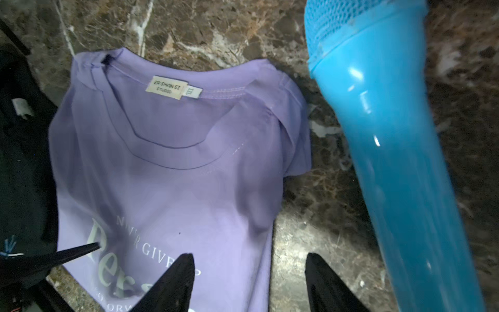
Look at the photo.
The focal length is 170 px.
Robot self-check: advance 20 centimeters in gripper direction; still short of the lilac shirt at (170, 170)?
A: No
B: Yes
A
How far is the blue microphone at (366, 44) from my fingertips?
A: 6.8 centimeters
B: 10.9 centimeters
B
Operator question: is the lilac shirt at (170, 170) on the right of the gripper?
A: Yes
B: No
B
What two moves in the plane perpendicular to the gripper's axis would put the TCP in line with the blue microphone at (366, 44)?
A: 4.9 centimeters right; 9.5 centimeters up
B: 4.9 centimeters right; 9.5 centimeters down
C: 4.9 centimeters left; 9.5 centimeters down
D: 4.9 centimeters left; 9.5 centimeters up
A
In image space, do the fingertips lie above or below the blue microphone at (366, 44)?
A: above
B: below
B
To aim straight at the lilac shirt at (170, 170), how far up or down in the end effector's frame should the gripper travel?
1.1 centimeters up
